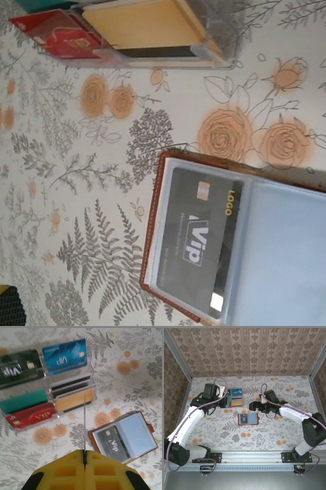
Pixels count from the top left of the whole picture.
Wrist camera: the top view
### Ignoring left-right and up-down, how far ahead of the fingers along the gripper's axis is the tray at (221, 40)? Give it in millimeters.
146 mm

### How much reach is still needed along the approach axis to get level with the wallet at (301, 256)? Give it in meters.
0.068 m

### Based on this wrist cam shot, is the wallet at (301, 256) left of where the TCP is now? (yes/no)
no

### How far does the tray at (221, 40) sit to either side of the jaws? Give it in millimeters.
right by 21 mm

